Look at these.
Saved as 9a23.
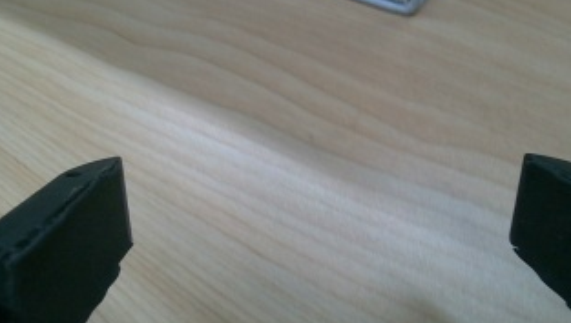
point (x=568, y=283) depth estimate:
7.5cm
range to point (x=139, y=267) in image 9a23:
12.9cm
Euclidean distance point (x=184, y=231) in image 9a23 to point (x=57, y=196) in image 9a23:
6.9cm
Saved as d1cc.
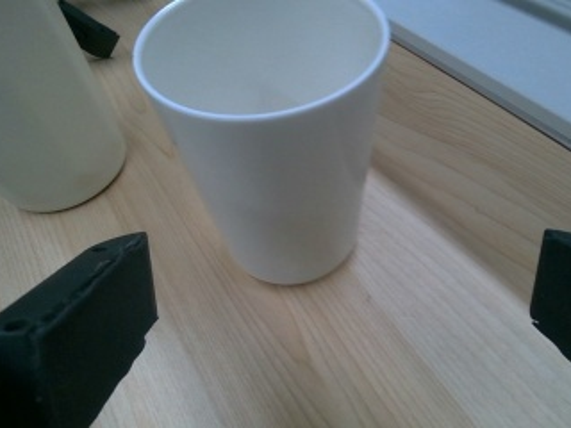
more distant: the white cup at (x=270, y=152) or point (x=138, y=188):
point (x=138, y=188)
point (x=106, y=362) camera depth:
6.9cm
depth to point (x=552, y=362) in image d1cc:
14.6cm
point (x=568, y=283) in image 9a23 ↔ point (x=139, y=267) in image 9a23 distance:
11.4cm
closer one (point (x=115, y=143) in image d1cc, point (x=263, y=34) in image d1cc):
point (x=263, y=34) in image d1cc
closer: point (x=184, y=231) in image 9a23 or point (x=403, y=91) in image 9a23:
point (x=184, y=231) in image 9a23
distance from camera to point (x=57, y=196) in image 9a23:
6.8cm
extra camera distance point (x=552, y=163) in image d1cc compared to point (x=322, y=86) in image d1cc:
5.2cm
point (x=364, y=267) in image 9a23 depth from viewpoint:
12.7cm
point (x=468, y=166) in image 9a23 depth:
14.5cm
